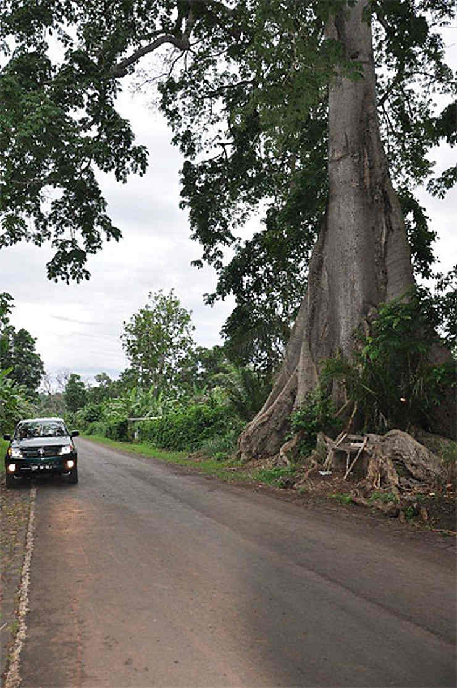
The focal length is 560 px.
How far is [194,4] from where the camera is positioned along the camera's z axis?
1733 centimetres

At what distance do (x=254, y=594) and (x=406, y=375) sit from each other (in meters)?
7.30

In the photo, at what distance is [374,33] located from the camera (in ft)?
60.1

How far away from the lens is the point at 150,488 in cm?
1223

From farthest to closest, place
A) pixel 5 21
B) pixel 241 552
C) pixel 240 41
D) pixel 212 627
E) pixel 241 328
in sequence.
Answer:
pixel 241 328
pixel 240 41
pixel 5 21
pixel 241 552
pixel 212 627

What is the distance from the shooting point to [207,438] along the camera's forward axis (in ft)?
77.9

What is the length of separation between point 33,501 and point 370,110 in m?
12.0

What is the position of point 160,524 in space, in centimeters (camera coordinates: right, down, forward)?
(-100, 264, 824)

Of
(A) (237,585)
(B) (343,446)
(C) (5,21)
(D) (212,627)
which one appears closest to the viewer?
(D) (212,627)

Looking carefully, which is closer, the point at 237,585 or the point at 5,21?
the point at 237,585

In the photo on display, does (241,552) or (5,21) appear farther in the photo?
(5,21)

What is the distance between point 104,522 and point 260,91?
733 cm

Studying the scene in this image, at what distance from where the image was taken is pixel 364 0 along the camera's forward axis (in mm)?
14625

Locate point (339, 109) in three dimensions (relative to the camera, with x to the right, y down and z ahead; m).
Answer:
(2.84, -5.97, 14.31)

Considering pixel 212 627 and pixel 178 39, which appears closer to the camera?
pixel 212 627

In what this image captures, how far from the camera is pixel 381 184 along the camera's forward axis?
14.0 meters

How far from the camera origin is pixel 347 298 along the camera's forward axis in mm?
13430

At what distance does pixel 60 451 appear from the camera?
502 inches

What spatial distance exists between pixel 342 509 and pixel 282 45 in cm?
776

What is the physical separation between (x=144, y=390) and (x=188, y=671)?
49.4 metres

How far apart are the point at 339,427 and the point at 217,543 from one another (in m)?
6.06

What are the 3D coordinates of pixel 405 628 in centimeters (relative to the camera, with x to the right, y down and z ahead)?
(134, 215, 424)

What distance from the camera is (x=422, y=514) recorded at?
820 centimetres
